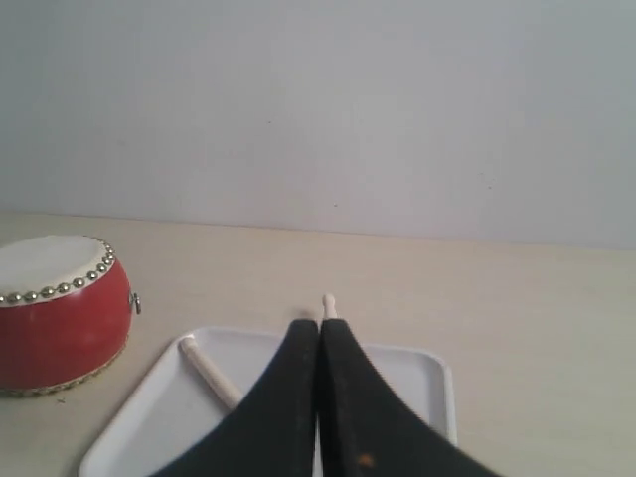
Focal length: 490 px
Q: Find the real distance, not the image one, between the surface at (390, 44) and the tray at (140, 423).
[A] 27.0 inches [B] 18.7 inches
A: B
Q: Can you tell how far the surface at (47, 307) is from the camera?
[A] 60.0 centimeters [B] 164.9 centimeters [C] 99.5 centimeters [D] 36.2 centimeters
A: D
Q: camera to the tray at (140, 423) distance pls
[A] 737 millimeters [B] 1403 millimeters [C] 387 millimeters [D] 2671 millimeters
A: C
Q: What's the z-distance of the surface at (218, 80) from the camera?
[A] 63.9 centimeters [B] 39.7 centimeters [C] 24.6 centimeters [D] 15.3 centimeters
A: A
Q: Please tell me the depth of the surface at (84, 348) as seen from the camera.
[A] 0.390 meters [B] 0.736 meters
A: A
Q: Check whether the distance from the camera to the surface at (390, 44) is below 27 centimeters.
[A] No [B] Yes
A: A
